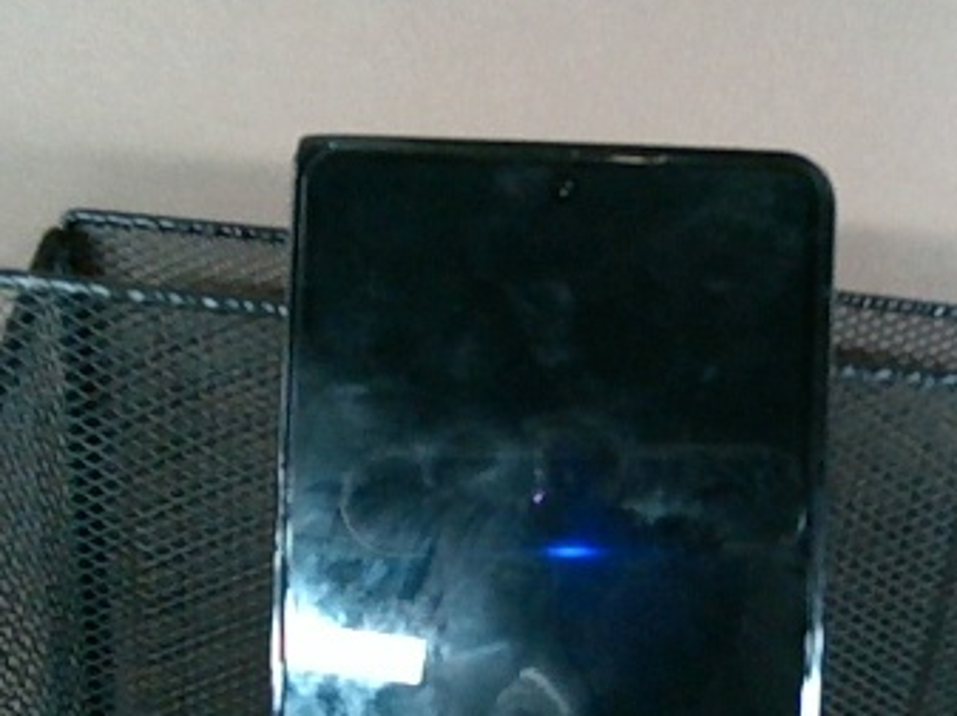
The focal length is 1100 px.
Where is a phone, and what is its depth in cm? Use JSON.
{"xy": [546, 609], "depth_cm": 15.2}
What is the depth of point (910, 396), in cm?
26.8
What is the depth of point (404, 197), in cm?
14.9
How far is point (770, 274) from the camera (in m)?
0.151
